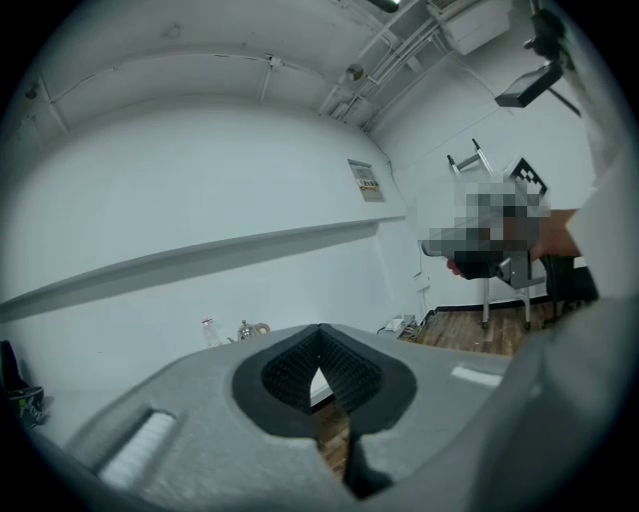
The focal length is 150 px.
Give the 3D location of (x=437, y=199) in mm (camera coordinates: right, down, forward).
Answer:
(1585, -747, 1660)

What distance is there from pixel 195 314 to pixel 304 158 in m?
1.517

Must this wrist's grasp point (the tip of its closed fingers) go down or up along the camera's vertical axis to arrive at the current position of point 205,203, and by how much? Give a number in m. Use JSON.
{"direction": "up", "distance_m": 0.379}

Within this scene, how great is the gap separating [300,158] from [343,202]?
58.3cm

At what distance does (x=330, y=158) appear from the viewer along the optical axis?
1.454 metres

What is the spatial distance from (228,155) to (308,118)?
48.03 inches

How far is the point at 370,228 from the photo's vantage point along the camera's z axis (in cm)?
171.0

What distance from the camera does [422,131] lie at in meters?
1.534

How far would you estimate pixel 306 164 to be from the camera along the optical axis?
1259 millimetres

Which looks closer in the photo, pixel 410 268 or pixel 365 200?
pixel 365 200

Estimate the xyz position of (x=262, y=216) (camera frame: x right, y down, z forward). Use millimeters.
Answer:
(-390, -258, 959)

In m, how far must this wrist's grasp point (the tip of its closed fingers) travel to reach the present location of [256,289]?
0.989

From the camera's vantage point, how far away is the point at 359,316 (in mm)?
1342

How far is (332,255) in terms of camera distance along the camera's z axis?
4.444ft

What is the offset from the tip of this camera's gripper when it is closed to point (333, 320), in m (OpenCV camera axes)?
(0.108, 0.497, 1.089)

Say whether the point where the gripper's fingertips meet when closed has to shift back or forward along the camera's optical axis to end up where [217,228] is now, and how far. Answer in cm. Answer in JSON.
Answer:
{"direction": "forward", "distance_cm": 69.4}

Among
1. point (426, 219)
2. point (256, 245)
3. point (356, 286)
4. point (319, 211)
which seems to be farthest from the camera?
point (426, 219)

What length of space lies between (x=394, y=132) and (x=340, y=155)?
49.43 inches

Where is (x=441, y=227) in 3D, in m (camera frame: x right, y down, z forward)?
(1.637, -0.369, 1.689)

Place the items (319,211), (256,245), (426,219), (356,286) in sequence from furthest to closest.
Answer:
(426,219)
(356,286)
(319,211)
(256,245)

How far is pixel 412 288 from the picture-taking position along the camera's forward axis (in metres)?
1.815

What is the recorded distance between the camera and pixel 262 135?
3.637ft

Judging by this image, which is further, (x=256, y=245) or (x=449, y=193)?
(x=449, y=193)

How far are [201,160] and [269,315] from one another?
4.017 ft

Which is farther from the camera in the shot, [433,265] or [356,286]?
[433,265]

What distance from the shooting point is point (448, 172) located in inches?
57.47

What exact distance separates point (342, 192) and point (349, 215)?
0.827ft
